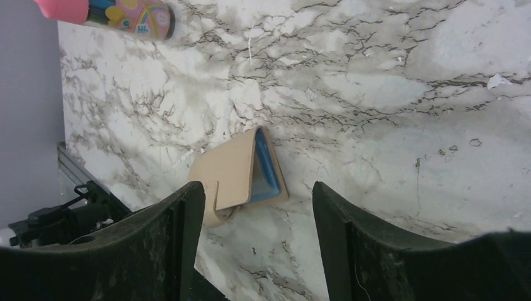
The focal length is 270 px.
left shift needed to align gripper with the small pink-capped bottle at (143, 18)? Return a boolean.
True

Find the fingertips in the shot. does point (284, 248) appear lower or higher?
Lower.

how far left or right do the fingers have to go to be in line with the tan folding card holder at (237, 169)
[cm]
2.2 cm to the left.

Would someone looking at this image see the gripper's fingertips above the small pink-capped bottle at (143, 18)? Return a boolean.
False.

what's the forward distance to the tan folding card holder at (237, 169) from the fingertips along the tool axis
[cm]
6.5 cm.

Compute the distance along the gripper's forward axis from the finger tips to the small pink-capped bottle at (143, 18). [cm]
21.9 cm.

